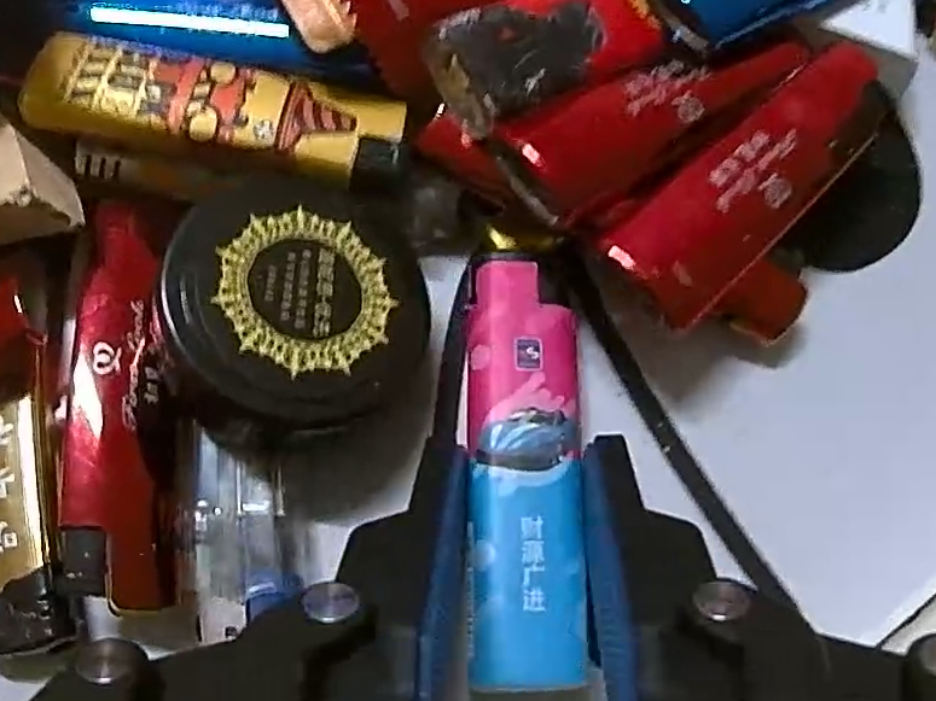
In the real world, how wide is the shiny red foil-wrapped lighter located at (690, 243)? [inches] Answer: Best guess: 0.8 in.
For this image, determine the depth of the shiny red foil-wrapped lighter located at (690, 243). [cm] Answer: 12.2 cm, roughly.
